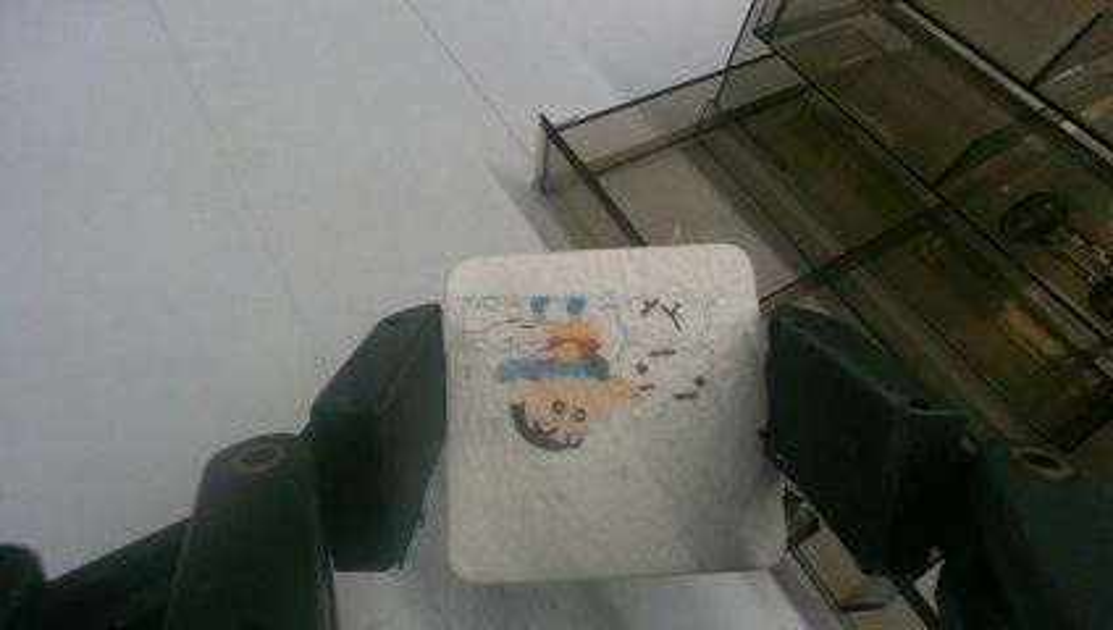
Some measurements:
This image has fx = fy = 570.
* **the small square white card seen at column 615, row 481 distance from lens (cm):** 8.5
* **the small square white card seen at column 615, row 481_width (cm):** 4.9
